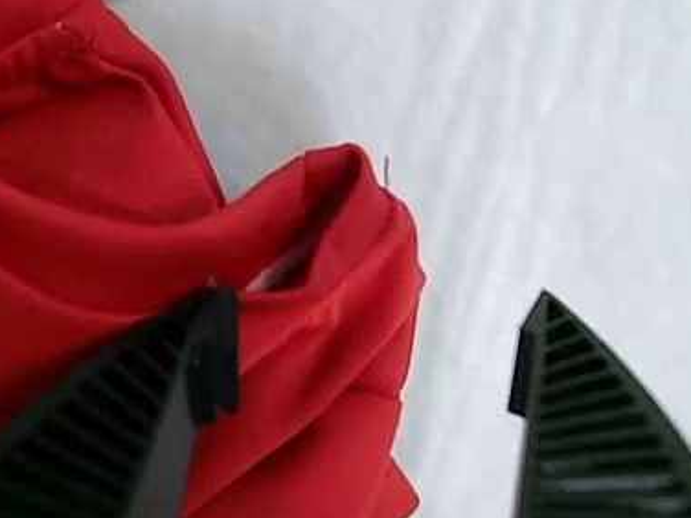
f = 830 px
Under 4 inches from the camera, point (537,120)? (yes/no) No
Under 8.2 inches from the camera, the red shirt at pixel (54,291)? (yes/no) Yes
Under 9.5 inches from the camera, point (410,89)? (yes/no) Yes
